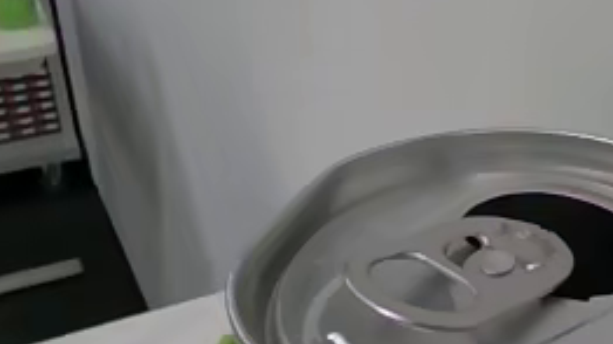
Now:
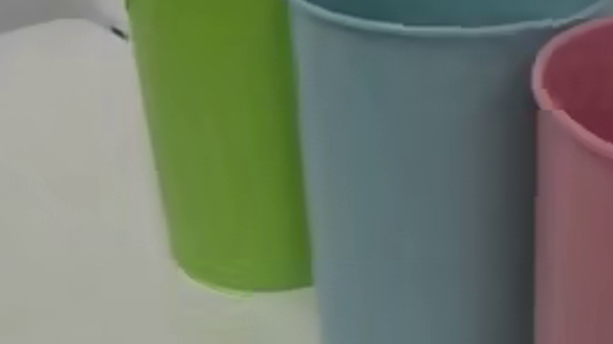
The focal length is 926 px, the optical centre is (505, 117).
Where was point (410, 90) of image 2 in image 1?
out of view
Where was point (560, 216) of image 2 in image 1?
out of view
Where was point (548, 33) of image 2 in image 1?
out of view
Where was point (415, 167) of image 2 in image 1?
out of view
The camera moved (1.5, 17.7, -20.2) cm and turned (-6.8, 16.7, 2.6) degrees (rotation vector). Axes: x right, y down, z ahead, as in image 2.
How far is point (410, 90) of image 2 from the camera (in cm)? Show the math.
In image 1: out of view, so can't triangulate
Estimated depth ≈ 38.4 cm
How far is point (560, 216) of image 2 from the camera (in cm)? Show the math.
In image 1: out of view, so can't triangulate
Estimated depth ≈ 32.1 cm
